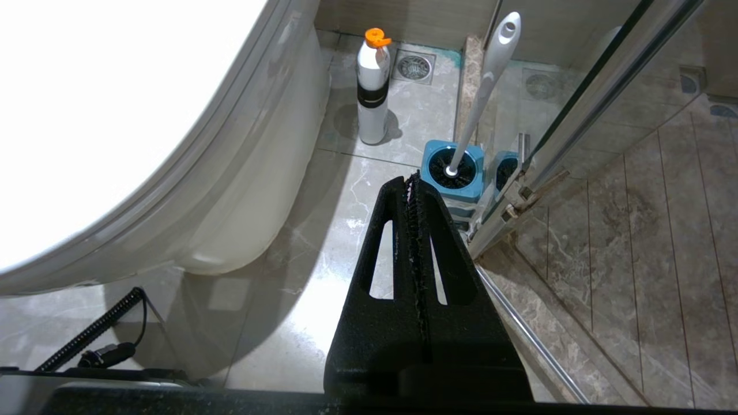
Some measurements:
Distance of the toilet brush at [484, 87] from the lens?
About 426 mm.

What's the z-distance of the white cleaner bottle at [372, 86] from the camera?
About 639 mm.

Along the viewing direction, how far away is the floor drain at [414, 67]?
About 887 mm.

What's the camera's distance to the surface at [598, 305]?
About 628 mm.

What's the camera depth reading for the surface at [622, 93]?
About 254 mm.

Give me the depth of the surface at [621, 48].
About 248 mm.

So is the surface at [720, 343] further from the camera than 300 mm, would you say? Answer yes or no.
Yes.

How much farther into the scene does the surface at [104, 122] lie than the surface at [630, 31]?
About 77 mm.

